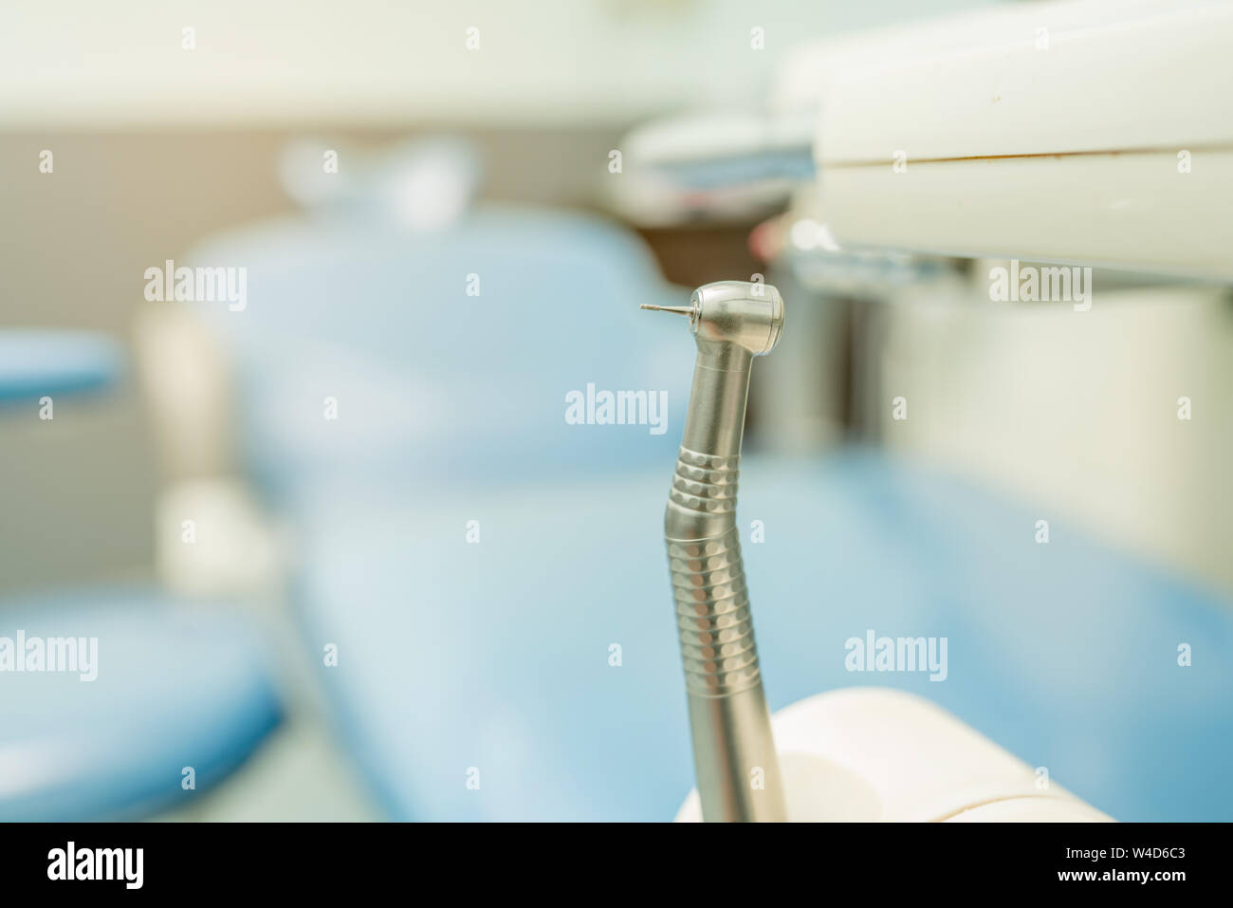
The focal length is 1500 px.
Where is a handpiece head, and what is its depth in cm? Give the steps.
Pixel: (734, 315)
Endpoints: (644, 304), (782, 321)
Span in pixels = √((782 − 644)² + (321 − 304)²) = 139 px
Actual span ≈ 2.1 cm
Distance from the camera = focal length × actual span / span in pixels = 1500 × 2.1 / 139 = 22.7 cm
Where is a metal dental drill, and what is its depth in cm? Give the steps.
Pixel: (720, 555)
Endpoints: (716, 286), (727, 818)
Span in pixels = √((727 − 716)² + (818 − 286)²) = 532 px
Actual span ≈ 8.1 cm
Distance from the camera = focal length × actual span / span in pixels = 1500 × 8.1 / 532 = 22.8 cm
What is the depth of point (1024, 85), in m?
0.211
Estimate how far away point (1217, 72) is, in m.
0.193
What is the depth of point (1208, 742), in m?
0.341
